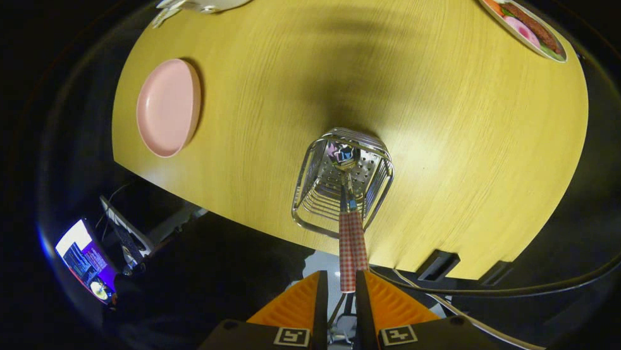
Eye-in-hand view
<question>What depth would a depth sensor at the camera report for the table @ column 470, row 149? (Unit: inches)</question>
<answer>about 8.0 in</answer>
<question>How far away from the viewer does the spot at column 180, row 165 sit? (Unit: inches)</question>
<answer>about 15.0 in</answer>
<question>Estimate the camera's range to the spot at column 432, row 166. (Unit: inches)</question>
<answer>about 9.2 in</answer>
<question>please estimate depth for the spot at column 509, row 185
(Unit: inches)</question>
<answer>about 7.7 in</answer>
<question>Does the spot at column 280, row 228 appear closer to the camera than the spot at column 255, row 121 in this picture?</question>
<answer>no</answer>
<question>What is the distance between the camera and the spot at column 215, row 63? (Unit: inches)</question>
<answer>about 10.5 in</answer>
